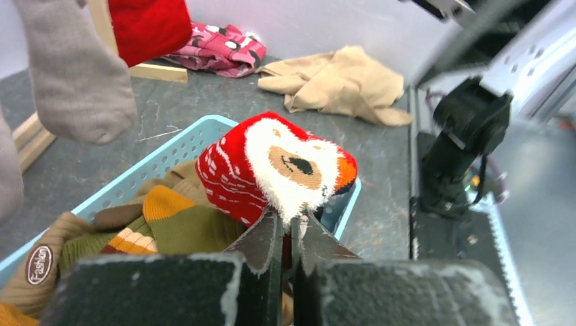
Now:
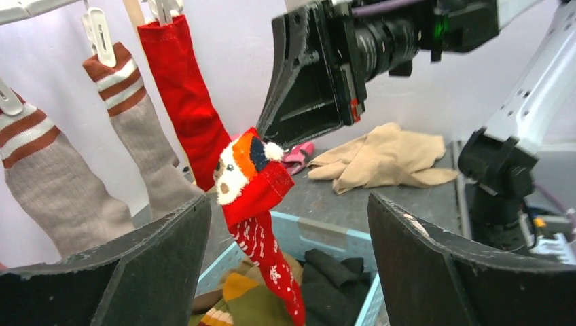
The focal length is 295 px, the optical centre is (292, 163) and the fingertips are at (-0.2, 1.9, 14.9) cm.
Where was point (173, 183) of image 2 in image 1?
[76, 35]
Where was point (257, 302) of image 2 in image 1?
[194, 228]
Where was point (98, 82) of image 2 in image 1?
out of view
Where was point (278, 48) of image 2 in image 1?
out of view
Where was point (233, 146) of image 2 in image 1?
out of view
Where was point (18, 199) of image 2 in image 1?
out of view
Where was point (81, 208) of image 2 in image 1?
out of view
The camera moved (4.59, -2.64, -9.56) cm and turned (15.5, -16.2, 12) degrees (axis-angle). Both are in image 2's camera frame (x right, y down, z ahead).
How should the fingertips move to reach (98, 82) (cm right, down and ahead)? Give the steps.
In image 1: out of view, so can't triangulate
Depth by eye ≈ 27.7 cm
Right of the camera ≈ -18.5 cm
Down from the camera ≈ -7.8 cm
From the fingertips = (right, down, depth) − fingertips = (-18.5, -7.8, 27.7) − (-0.2, 1.9, 14.9) = (-18.3, -9.7, 12.8) cm
Would closing now pinch that exact spot? no
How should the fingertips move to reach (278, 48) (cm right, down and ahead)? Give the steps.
In image 1: out of view, so can't triangulate
Depth by eye ≈ 25.0 cm
Right of the camera ≈ -1.2 cm
Down from the camera ≈ -9.9 cm
From the fingertips = (right, down, depth) − fingertips = (-1.2, -9.9, 25.0) − (-0.2, 1.9, 14.9) = (-1.0, -11.8, 10.1) cm
Would closing now pinch that exact spot? no
